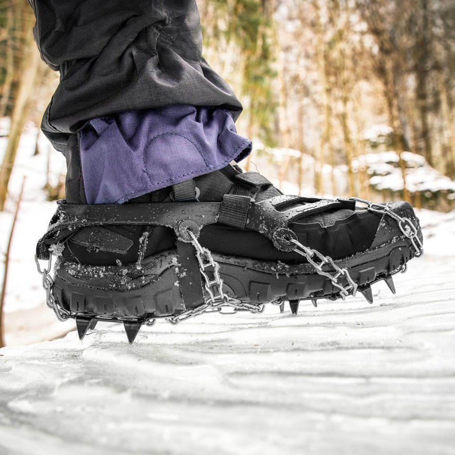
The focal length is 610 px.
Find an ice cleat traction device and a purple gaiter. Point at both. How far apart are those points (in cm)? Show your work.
Ice cleat traction device: pixel (218, 253), depth: about 47.1 cm
Purple gaiter: pixel (156, 150), depth: about 46.6 cm
Gap across the image: about 9.2 cm
Depth gap = 47.1 - 46.6 = 0.5 cm
Total distance = sqrt(gap across the image^2 + depth gap^2) = sqrt(9.2^2 + 0.5^2) = 9.2 cm
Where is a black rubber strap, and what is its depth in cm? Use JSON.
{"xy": [184, 211], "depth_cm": 45.9}
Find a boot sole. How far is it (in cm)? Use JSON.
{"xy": [233, 273], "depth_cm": 46.9}
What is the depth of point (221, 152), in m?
0.49
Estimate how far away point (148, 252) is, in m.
0.47
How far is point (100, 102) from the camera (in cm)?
47.6
